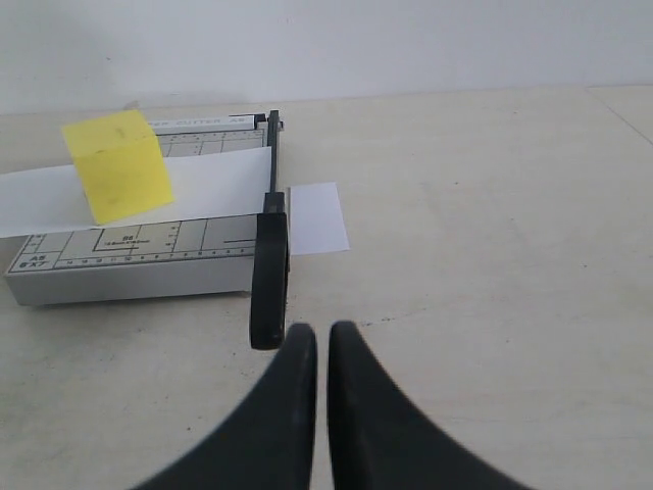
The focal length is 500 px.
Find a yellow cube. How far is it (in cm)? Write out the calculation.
Pixel: (114, 148)
Edges: (104, 117), (135, 214)
Span in pixels = √((135 − 104)² + (214 − 117)²) = 102 px
True span ≈ 7.9 cm
Depth = focal length × true span / span in pixels = 500 × 7.9 / 102 = 38.7 cm
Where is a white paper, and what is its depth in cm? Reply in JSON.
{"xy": [318, 232], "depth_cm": 43.0}
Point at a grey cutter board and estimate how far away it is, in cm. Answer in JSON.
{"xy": [198, 255], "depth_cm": 35.3}
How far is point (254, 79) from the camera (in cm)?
64.3
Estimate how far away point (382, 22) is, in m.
0.603
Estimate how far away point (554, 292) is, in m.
0.363
